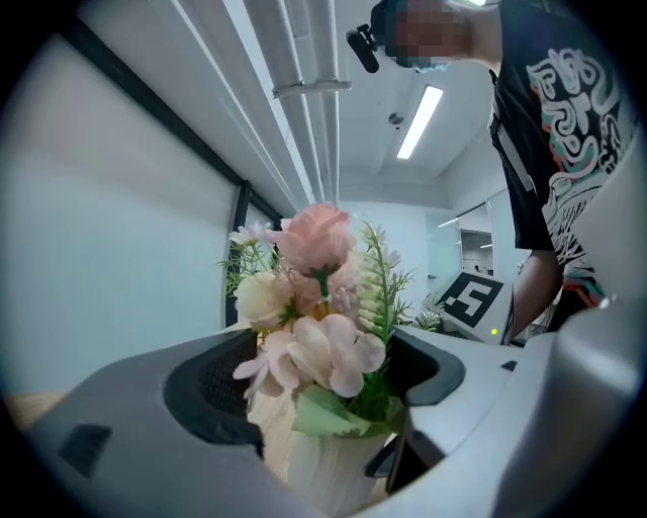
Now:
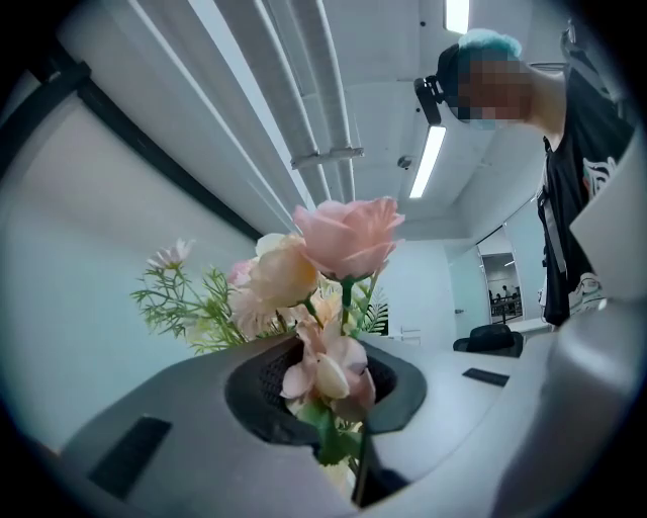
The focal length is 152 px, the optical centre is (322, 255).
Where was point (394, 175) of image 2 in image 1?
[384, 131]
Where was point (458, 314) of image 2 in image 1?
[431, 279]
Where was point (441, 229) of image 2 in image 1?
[424, 196]
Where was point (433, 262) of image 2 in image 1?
[412, 227]
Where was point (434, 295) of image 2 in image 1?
[409, 258]
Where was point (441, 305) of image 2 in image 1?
[416, 270]
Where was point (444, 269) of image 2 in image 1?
[422, 235]
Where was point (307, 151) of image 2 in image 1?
[291, 80]
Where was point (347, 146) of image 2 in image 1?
[334, 78]
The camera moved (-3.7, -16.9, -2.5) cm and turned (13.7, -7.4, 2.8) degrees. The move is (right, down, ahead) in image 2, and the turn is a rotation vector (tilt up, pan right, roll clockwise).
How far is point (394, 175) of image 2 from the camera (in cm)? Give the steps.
In image 1: (384, 131)
Lens distortion: too large to triangulate
Depth ≈ 244.6 cm
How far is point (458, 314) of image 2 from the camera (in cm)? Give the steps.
In image 1: (431, 279)
Lens distortion: too large to triangulate
Depth ≈ 232.0 cm
